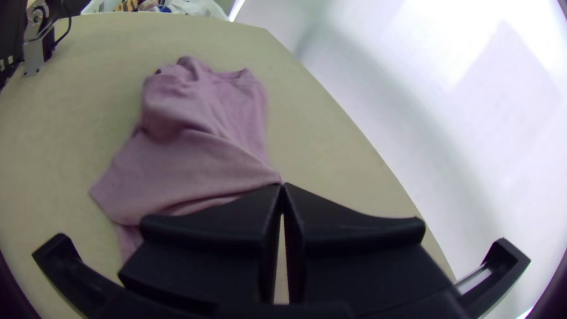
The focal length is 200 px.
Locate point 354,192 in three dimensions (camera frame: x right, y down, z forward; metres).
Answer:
(0.108, 0.088, 0.294)

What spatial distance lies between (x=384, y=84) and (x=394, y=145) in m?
0.16

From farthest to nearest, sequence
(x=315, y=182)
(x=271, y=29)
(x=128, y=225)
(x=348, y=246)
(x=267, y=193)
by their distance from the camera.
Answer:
(x=271, y=29), (x=315, y=182), (x=128, y=225), (x=267, y=193), (x=348, y=246)

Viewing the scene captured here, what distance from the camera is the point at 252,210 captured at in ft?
0.20

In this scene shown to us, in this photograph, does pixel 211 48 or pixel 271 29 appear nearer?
pixel 211 48

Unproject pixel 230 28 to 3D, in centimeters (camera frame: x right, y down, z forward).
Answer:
(-16.3, -32.8, 54.3)

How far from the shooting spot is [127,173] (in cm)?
14.4

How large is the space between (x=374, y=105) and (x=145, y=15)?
68.7cm

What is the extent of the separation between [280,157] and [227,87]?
0.12 m

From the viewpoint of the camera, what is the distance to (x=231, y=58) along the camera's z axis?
0.41 m

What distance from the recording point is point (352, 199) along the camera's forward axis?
0.28 metres

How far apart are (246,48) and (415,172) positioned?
530 mm

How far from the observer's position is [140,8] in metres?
0.45

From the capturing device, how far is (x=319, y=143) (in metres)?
0.34

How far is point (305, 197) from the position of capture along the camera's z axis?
0.07m

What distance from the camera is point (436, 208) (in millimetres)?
376

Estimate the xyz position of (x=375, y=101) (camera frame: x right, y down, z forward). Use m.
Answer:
(0.244, -0.089, 0.496)

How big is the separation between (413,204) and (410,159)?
0.13 metres

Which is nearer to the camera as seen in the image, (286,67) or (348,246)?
(348,246)

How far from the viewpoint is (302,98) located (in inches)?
16.58

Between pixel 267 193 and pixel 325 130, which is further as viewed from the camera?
pixel 325 130

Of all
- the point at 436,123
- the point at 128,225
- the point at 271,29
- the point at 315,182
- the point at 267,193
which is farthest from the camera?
the point at 271,29

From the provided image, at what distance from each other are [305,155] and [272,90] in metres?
0.15
